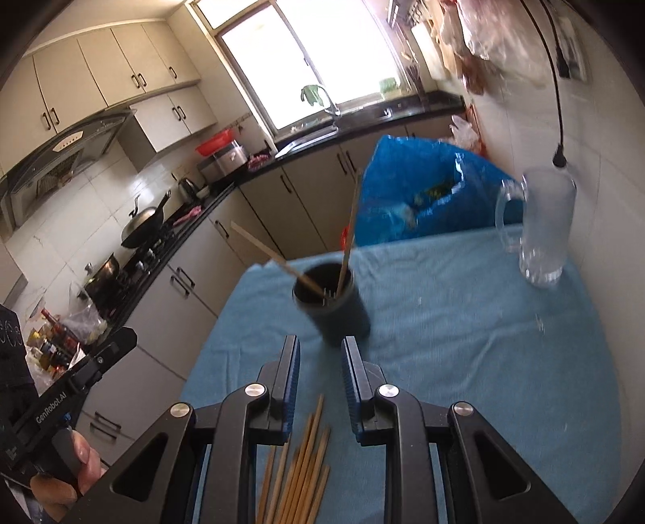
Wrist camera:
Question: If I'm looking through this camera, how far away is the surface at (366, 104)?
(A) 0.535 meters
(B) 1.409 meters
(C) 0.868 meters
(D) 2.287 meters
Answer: B

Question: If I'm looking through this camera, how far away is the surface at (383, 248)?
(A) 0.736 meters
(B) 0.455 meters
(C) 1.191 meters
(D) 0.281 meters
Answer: B

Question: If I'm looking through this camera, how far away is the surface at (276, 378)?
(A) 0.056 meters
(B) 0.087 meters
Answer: B

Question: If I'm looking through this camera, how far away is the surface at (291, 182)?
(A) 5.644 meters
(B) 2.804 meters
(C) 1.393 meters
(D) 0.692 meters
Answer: C

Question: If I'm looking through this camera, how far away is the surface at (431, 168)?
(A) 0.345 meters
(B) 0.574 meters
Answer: B

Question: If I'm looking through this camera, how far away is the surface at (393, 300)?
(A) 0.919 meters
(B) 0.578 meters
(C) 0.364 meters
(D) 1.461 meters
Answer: C

